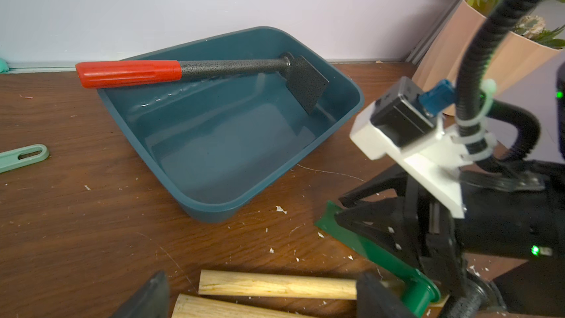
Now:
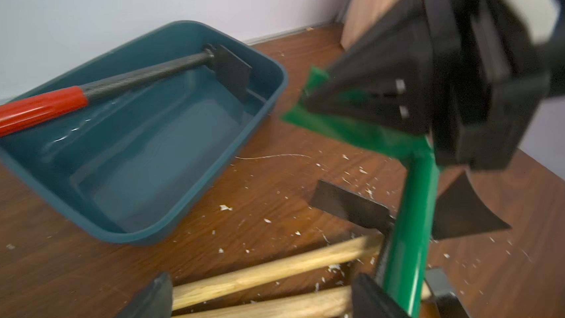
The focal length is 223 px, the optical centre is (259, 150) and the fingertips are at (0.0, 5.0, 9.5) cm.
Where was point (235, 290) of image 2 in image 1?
[284, 295]
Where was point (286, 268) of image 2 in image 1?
[339, 289]
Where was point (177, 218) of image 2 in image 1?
[241, 205]
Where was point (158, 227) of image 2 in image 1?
[227, 207]
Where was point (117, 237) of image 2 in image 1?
[193, 203]
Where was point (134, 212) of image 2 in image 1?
[200, 187]
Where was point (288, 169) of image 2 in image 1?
[346, 189]
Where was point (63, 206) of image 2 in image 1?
[151, 161]
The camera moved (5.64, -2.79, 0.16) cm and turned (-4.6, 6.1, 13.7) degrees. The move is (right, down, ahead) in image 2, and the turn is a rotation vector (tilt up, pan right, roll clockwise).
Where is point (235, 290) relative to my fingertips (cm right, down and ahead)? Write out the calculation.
Match in image 1: (284, 295)
Lens distortion: small
With the camera's turn undone = (284, 295) rotated by (4.6, -6.1, -13.7) degrees = (289, 263)
Shift in x = 289 - 235 = 54 px
Pixels from centre = 289 - 259 = 30 px
Depth = (focal length × move right - pixels from centre × move ahead) / shift = (223 × 5.64 - 30 × 0.16) / 54 = (1257.72 - 4.8) / 54 = 1252.92 / 54 = 23.2 cm
Right of the camera ≈ -2.5 cm
Down from the camera ≈ 13.5 cm
Offset = (right, down, depth) - fingertips = (-2.5, 13.5, 23.2) - (0.0, 5.0, 9.5) = (-2.5, 8.5, 13.7) cm
Between the fingers? no
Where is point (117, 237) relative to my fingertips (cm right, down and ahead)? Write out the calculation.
Match in image 1: (193, 203)
Lens distortion: small
With the camera's turn undone = (193, 203) rotated by (4.6, -6.1, -13.7) degrees = (181, 203)
Shift in x = 181 - 117 = 64 px
Pixels from centre = 181 - 259 = -78 px
Depth = (focal length × move right - pixels from centre × move ahead) / shift = (223 × 5.64 - (-78) × 0.16) / 64 = (1257.72 - (-12.48)) / 64 = 1270.2 / 64 = 19.8 cm
Right of the camera ≈ -12.6 cm
Down from the camera ≈ 7.1 cm
Offset = (right, down, depth) - fingertips = (-12.6, 7.1, 19.8) - (0.0, 5.0, 9.5) = (-12.6, 2.1, 10.3) cm
Between the fingers? no
